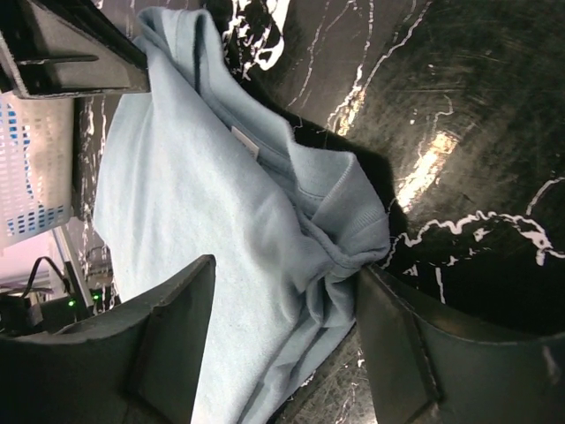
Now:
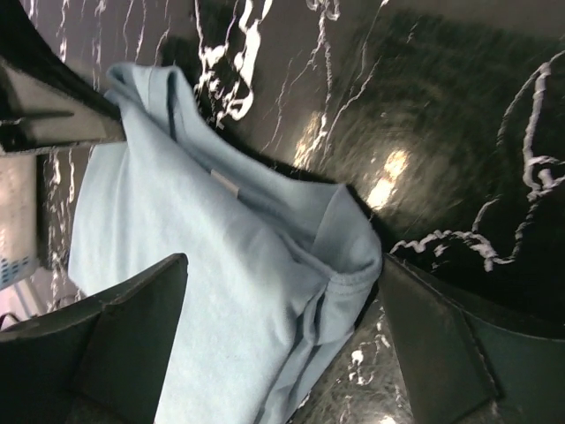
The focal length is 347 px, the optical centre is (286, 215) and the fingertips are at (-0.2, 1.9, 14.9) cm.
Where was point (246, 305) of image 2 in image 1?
[253, 273]
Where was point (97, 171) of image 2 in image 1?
[123, 122]
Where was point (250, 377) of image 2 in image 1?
[250, 349]
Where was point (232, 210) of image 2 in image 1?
[245, 170]
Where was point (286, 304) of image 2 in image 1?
[288, 278]
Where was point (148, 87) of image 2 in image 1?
[176, 32]
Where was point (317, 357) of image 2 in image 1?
[323, 338]
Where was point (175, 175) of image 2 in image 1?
[192, 128]
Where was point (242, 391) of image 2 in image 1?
[241, 362]
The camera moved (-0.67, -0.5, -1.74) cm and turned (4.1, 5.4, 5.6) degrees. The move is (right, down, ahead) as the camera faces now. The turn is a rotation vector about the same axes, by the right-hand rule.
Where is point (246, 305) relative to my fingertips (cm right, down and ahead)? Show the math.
Same point in image 1: (253, 273)
Lens distortion: small
Without the rotation = (253, 273) rotated by (-4.1, -5.4, -5.6) degrees = (226, 304)
Disparity in x = 226 - 246 = -20 px
Pixels from centre = 226 - 286 = -60 px
Depth = (focal length × move right - pixels from centre × move ahead) / disparity = (347 × (-0.67) - (-60) × (-1.74)) / (-20) = (-232.49 - 104.4) / (-20) = -336.89 / (-20) = 16.8 cm
Right of the camera = (x - centre x) × depth / focal length = (246 - 286) × 16.8 / 347 = -1.9 cm
Down from the camera = (y - centre y) × depth / focal length = (305 - 215) × 16.8 / 347 = 4.4 cm
Offset = (right, down, depth) - fingertips = (-1.9, 4.4, 16.8) - (-0.2, 1.9, 14.9) = (-1.7, 2.5, 1.9) cm
If I closed now, would that point be between the fingertips? no
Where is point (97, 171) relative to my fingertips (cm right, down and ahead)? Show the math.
Same point in image 1: (123, 122)
Lens distortion: small
Without the rotation = (123, 122) rotated by (-4.1, -5.4, -5.6) degrees = (76, 162)
Disparity in x = 76 - 97 = -21 px
Pixels from centre = 76 - 286 = -210 px
Depth = (focal length × move right - pixels from centre × move ahead) / disparity = (347 × (-0.67) - (-210) × (-1.74)) / (-21) = (-232.49 - 365.4) / (-21) = -597.89 / (-21) = 28.5 cm
Right of the camera = (x - centre x) × depth / focal length = (97 - 286) × 28.5 / 347 = -15.5 cm
Down from the camera = (y - centre y) × depth / focal length = (171 - 215) × 28.5 / 347 = -3.6 cm
Offset = (right, down, depth) - fingertips = (-15.5, -3.6, 28.5) - (-0.2, 1.9, 14.9) = (-15.3, -5.5, 13.6) cm
If I closed now, would that point be between the fingertips? no
